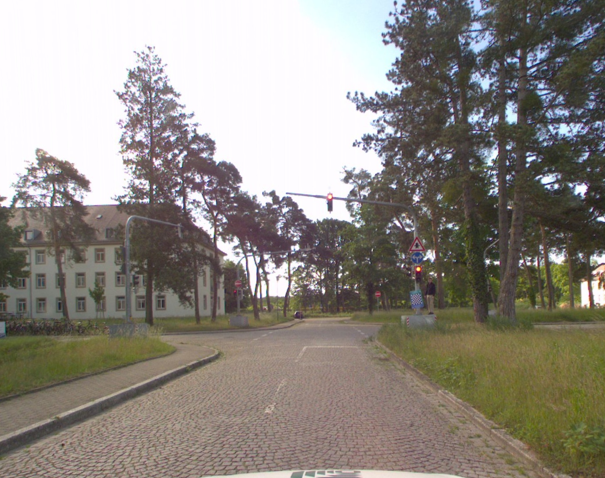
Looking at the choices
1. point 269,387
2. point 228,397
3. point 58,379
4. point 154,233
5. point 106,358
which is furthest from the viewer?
point 154,233

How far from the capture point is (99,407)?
716 cm

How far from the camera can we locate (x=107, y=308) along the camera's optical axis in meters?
62.4

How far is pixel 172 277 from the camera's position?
111 feet

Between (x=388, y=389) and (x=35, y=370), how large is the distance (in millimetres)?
7860

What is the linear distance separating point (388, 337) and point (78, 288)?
58199 mm

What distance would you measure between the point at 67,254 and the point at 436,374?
66542 mm

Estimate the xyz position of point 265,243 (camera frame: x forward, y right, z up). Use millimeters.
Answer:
(42494, -3518, -600)

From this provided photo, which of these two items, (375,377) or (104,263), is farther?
(104,263)

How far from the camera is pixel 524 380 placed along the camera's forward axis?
557 centimetres

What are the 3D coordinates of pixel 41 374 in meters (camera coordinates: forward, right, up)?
(9.33, -5.74, -2.94)

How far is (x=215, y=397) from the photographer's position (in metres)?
7.52

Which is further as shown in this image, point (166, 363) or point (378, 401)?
point (166, 363)

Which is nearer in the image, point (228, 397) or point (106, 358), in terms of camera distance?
point (228, 397)

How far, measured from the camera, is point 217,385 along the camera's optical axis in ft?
28.6

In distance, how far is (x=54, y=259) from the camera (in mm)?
51873

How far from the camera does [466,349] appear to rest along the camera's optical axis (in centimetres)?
897

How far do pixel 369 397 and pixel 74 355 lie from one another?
967 centimetres

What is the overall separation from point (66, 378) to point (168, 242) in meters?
28.6

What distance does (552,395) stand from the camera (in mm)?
4685

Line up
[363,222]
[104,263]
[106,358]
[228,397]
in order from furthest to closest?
[104,263], [363,222], [106,358], [228,397]

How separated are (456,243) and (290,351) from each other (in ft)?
121

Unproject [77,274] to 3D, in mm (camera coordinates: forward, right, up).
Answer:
(63518, -32445, -5368)
